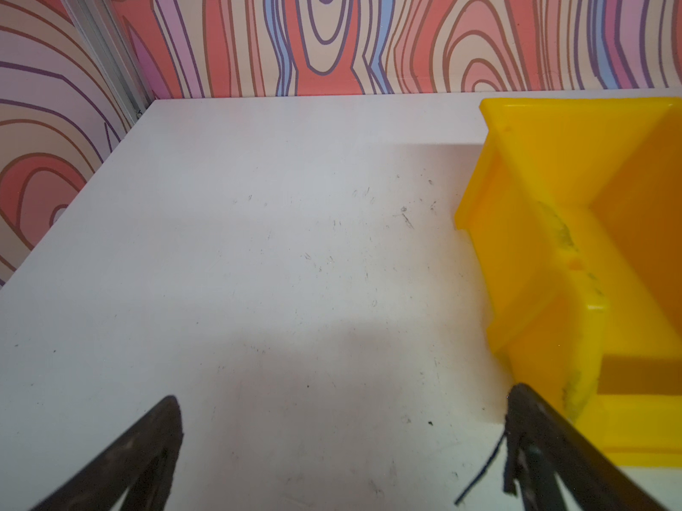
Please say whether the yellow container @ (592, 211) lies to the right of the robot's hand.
Yep

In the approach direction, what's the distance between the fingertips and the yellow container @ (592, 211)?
I'd say 14.9 centimeters.

